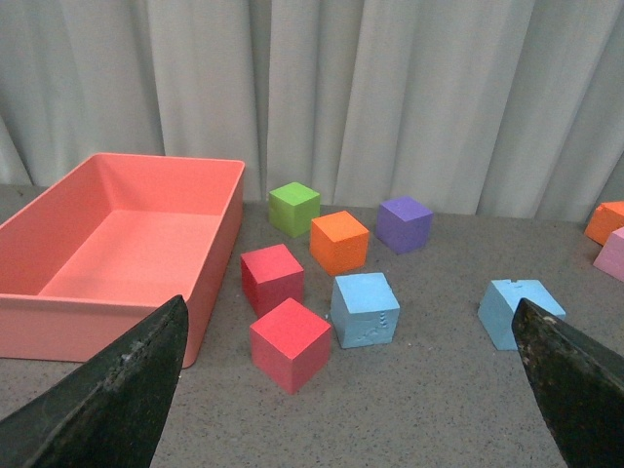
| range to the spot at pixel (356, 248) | 21.6 in |
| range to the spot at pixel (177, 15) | 22.1 in |
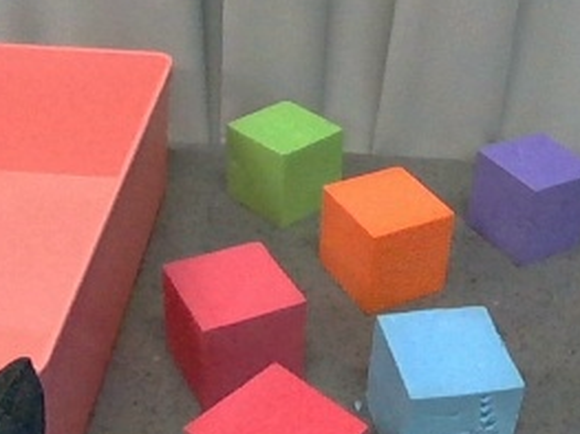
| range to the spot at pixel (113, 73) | 24.5 in |
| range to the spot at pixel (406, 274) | 21.5 in |
